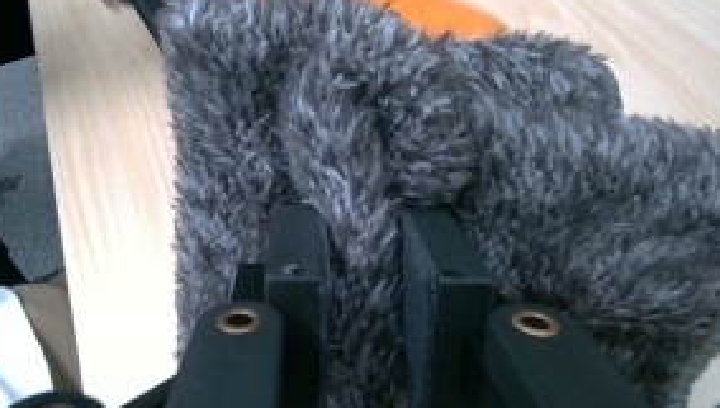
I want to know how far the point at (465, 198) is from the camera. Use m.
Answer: I'd say 0.091 m.
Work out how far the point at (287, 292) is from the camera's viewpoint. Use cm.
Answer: Maybe 7.1 cm.
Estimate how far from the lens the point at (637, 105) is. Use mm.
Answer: 235 mm or so.
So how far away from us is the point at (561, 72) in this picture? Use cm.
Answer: Close to 9.7 cm.
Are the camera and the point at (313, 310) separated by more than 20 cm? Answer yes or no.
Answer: no
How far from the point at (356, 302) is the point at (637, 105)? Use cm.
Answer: That's roughly 19.7 cm.
